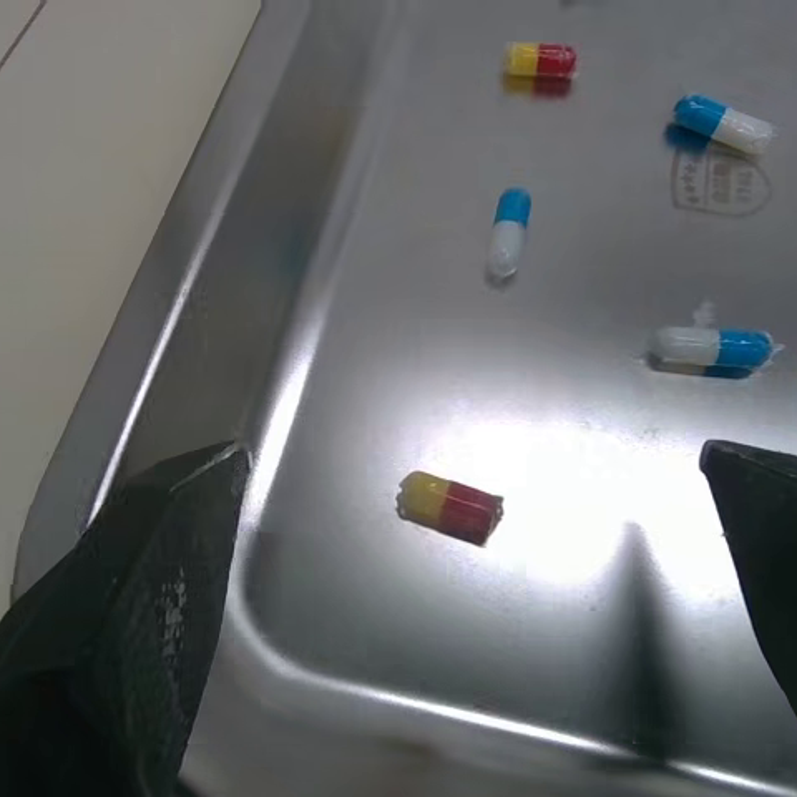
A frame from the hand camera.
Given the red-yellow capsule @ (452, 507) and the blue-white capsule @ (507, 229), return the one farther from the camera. It's the blue-white capsule.
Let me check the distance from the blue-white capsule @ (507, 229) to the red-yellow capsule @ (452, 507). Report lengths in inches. Approximately 2.5 in.
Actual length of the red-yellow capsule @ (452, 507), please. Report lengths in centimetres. Around 1.9 cm long.
